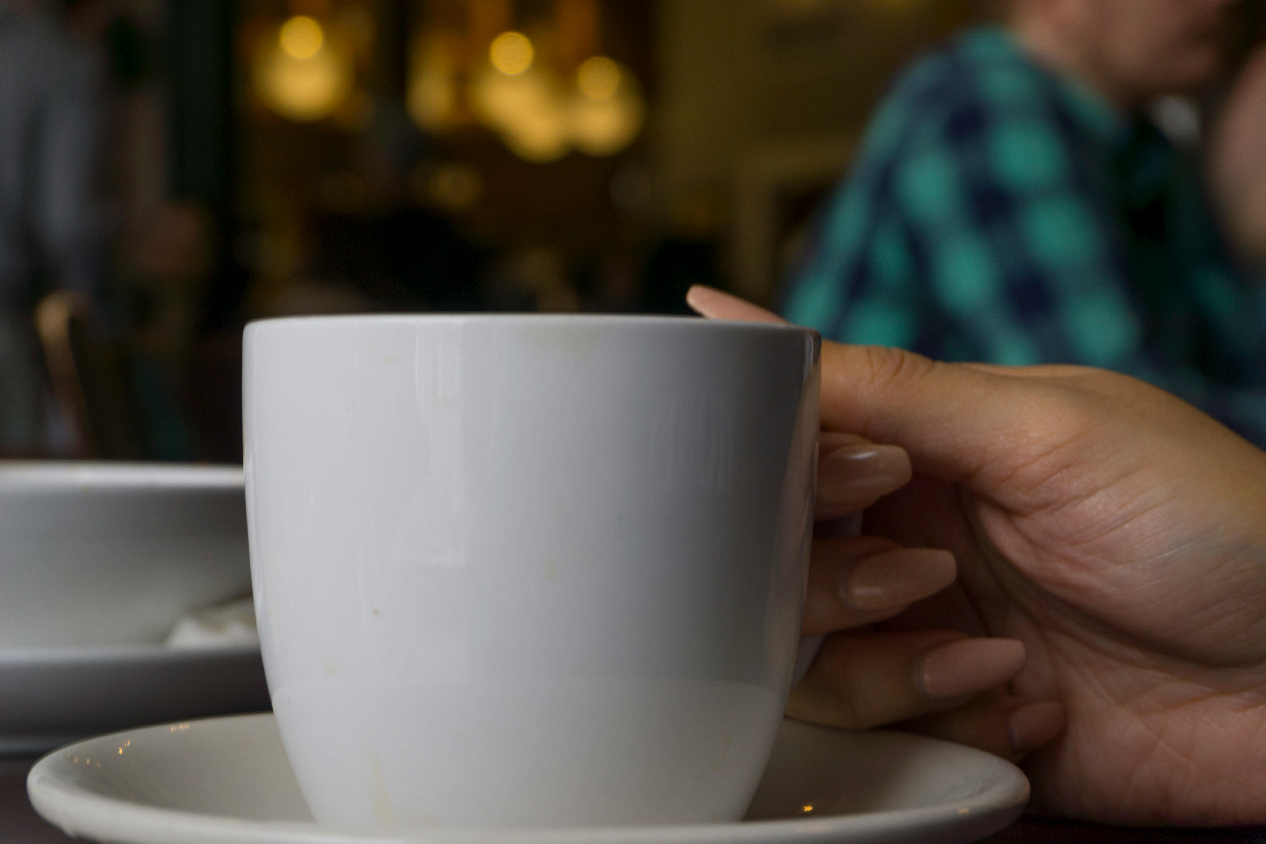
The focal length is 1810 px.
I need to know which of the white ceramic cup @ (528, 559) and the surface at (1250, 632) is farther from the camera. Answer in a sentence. The surface at (1250, 632) lies farther out.
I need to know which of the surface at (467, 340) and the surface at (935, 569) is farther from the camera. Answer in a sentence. The surface at (935, 569) lies farther out.
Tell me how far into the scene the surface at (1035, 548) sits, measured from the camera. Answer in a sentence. The depth is 35.9 centimetres.
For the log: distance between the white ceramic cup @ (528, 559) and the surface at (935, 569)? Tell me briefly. approx 9.6 centimetres
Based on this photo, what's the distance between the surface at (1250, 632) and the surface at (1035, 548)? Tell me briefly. ~4.3 centimetres
